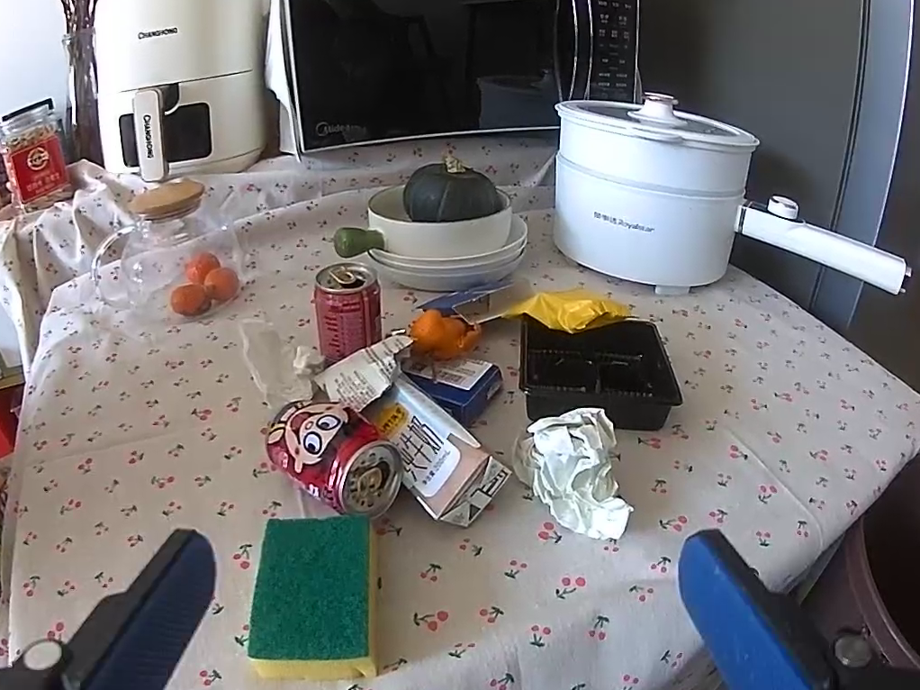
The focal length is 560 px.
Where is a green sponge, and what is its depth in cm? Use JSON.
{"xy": [311, 620], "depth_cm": 24.4}
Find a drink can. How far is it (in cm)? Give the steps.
Location: (346, 290)
Endpoints: (315, 314), (380, 311)
Size in the image = √((380 - 315)² + (314 - 311)²) = 65 px
Actual size ≈ 5.0 cm
Distance = focal length × actual size / size in the image = 560 × 5.0 / 65 = 43.1 cm
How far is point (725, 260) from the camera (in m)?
0.565
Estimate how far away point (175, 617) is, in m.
0.088
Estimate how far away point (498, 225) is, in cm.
54.1
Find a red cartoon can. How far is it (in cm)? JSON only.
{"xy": [326, 449], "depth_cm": 30.5}
